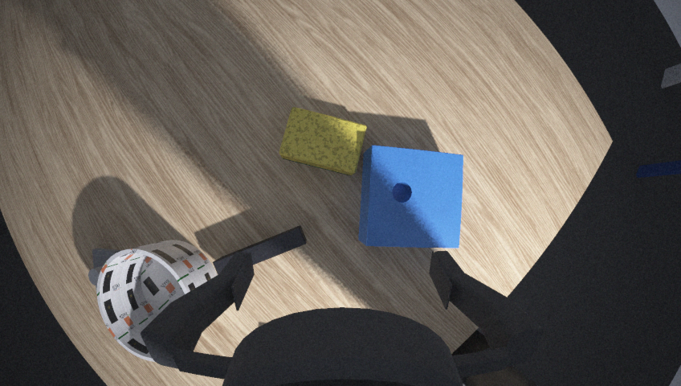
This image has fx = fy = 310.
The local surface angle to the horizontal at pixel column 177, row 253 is 89°.
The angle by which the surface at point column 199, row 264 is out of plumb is 1°.
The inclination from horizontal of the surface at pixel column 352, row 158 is 0°.
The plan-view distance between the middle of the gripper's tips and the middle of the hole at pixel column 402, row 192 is 9.4 cm.
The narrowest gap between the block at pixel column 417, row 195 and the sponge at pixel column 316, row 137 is 0.8 cm.
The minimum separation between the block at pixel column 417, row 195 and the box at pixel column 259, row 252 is 6.5 cm.
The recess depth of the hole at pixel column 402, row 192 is 2.1 cm.
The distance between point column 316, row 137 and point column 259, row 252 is 14.5 cm.
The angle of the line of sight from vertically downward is 6°.
